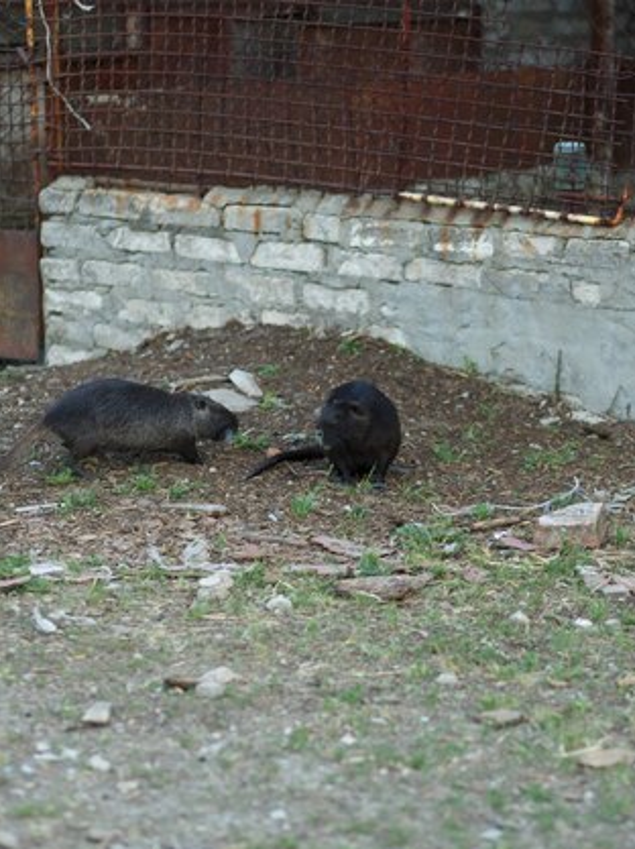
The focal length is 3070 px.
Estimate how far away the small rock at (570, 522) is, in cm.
1346.0
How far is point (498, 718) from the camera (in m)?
9.996
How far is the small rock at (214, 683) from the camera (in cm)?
1055.1
